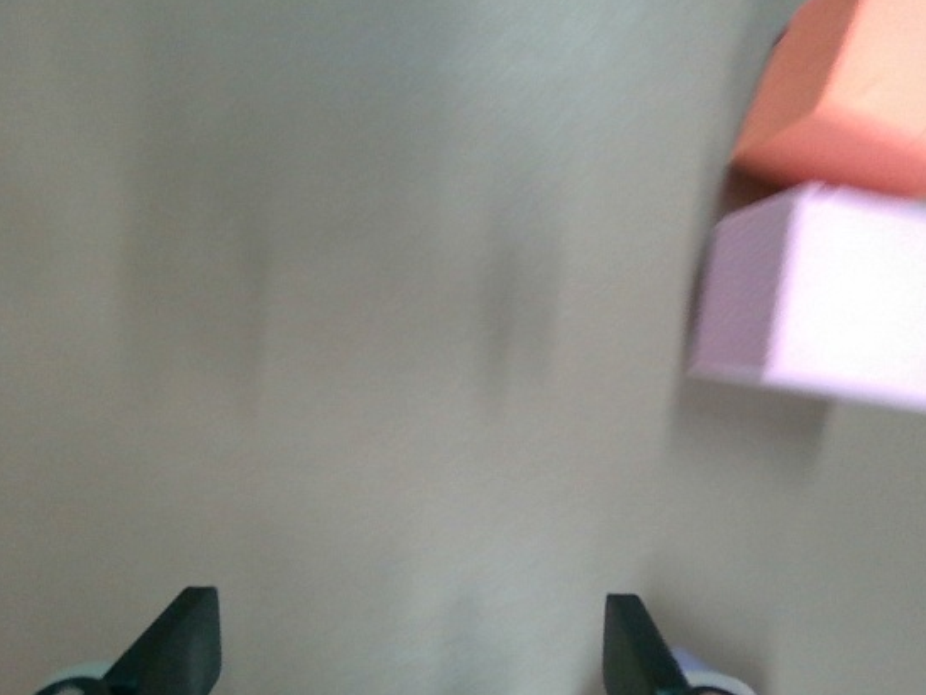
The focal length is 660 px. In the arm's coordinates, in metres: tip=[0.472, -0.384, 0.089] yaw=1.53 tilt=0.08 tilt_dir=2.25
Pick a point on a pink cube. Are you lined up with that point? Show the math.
Pink cube: pixel (842, 291)
Going straight down, the gripper lands at: (415, 527)
Error right in the image: about 0.134 m
Error up in the image: about 0.086 m
Image right, in the arm's axes = (cos(yaw), sin(yaw)) = (cos(1.53), sin(1.53)) = (0.041, 0.999)
Image up, in the arm's axes = (-sin(yaw), cos(yaw)) = (-0.999, 0.041)
Move = error right * image right + error up * image up = 0.134 * (0.041, 0.999) + 0.086 * (-0.999, 0.041) = (-0.080, 0.137) m
New position = tip + move = (0.472, -0.384) + (-0.080, 0.137) = (0.392, -0.247) m
Length of the move = sqrt((-0.080)^2 + 0.137^2) = 0.159 m
Lined up (within 0.02 m)? 0.159 >= 0.02, so no
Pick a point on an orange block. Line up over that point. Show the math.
Orange block: pixel (872, 100)
Going straight down, the gripper lands at: (415, 527)
Error right in the image: about 0.144 m
Error up in the image: about 0.145 m
Image right, in the arm's axes = (cos(yaw), sin(yaw)) = (cos(1.53), sin(1.53)) = (0.041, 0.999)
Image up, in the arm's axes = (-sin(yaw), cos(yaw)) = (-0.999, 0.041)
Move = error right * image right + error up * image up = 0.144 * (0.041, 0.999) + 0.145 * (-0.999, 0.041) = (-0.139, 0.150) m
New position = tip + move = (0.472, -0.384) + (-0.139, 0.150) = (0.333, -0.234) m
Length of the move = sqrt((-0.139)^2 + 0.150^2) = 0.205 m
Lined up to begin with (within 0.02 m)? 0.205 >= 0.02, so no
